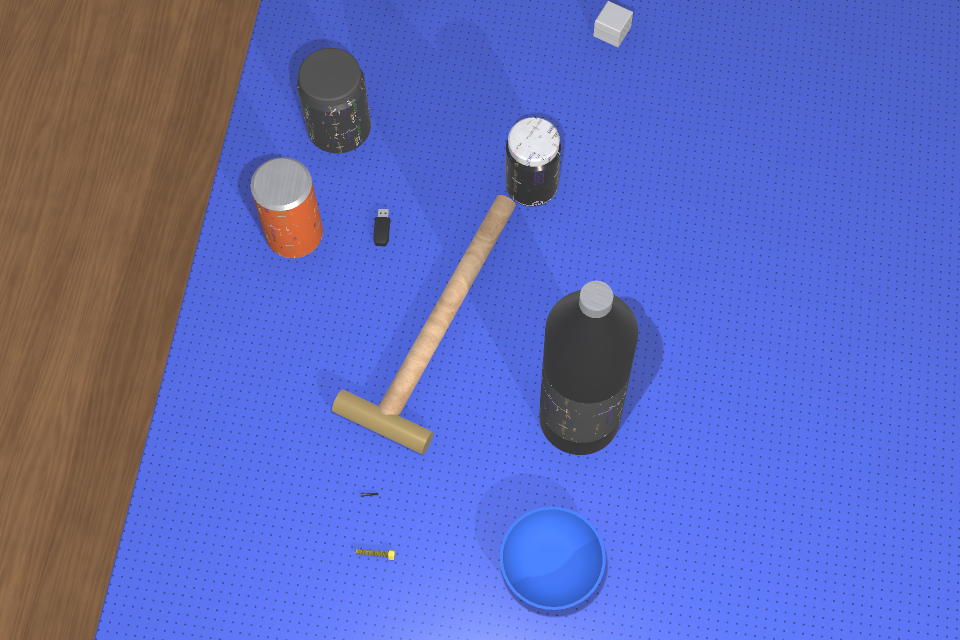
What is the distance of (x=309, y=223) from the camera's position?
166.7cm

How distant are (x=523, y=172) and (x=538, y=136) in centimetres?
4.3

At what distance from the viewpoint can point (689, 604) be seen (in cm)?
155.6

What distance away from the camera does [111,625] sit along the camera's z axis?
155.4cm

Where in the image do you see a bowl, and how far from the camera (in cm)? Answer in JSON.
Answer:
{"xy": [552, 558], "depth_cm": 157.3}

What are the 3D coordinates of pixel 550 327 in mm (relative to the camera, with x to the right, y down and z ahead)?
(66, 7, 1421)

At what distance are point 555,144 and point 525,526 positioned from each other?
418 millimetres

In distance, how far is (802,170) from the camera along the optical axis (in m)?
1.763

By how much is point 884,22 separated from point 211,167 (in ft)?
4.353

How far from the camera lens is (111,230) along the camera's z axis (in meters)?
2.685

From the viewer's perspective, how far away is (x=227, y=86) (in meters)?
2.806

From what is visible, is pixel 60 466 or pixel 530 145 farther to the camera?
pixel 60 466

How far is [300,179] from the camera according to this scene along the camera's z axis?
5.334 ft

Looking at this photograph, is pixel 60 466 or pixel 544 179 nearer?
pixel 544 179

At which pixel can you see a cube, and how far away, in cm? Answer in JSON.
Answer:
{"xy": [613, 24], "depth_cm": 180.9}

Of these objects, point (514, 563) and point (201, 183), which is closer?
point (514, 563)

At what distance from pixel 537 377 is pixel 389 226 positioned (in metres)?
0.248

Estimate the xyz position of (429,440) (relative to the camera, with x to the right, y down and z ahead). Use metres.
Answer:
(-0.054, 0.129, 1.618)

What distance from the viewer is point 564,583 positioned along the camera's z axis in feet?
5.125
